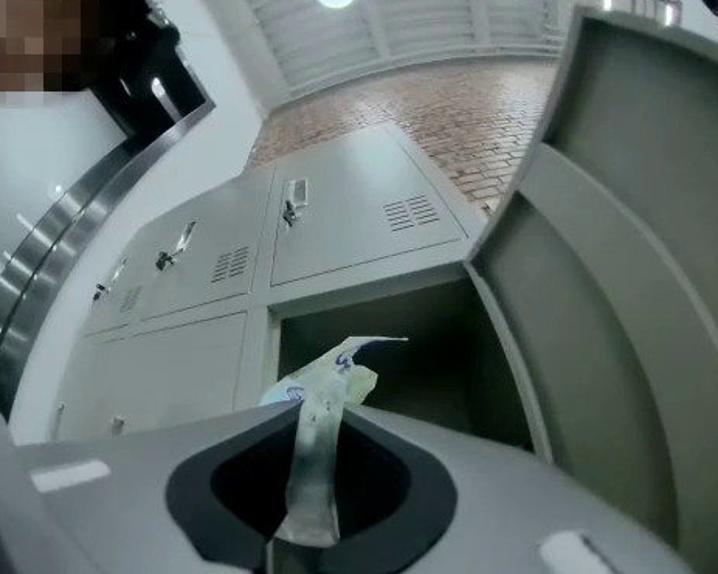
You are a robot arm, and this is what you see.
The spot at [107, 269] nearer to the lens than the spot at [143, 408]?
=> no
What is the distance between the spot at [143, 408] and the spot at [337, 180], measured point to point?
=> Roughly 48.1 cm.
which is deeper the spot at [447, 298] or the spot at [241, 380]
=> the spot at [447, 298]
